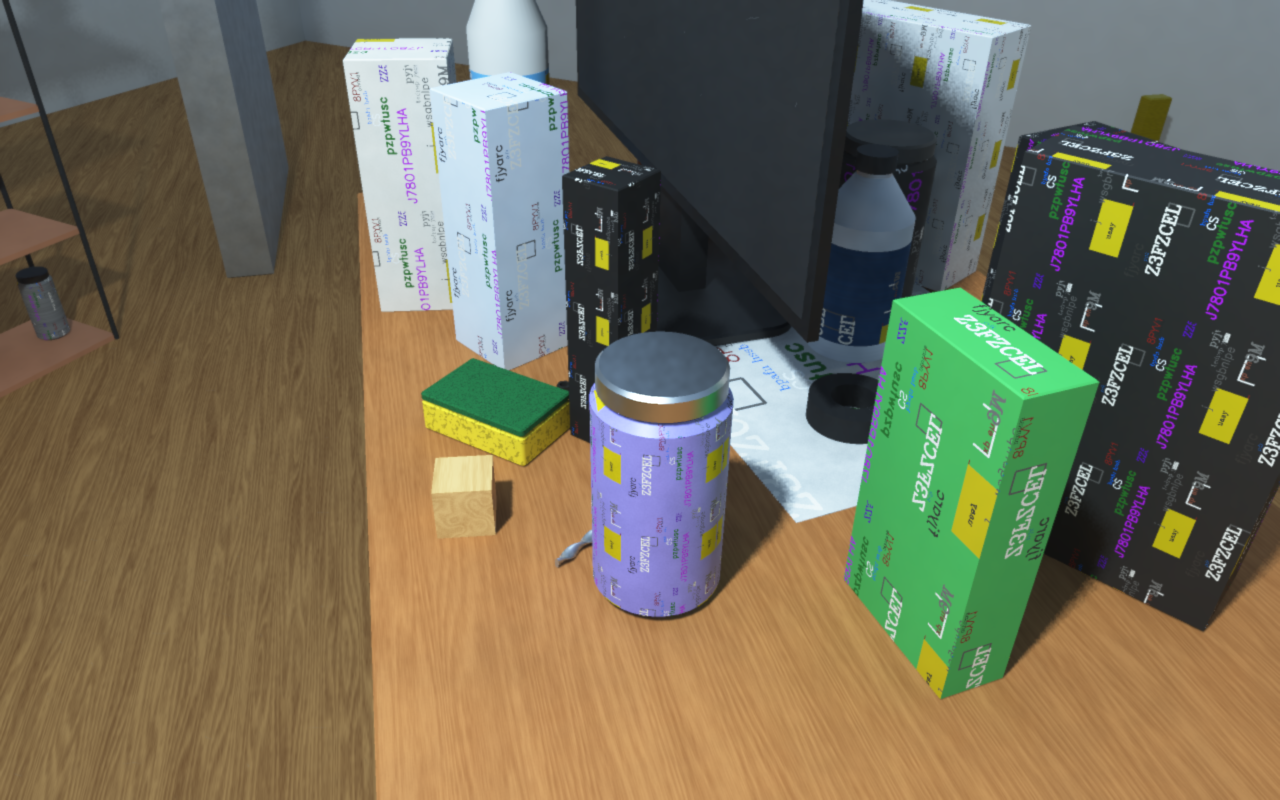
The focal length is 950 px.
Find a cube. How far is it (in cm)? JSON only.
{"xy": [464, 496], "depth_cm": 55.9}
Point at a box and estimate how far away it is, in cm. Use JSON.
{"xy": [961, 483], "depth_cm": 42.8}
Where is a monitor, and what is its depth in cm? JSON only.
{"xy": [730, 148], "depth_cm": 64.4}
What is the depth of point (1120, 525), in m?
0.526
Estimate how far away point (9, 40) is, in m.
3.262
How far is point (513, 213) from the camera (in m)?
0.675
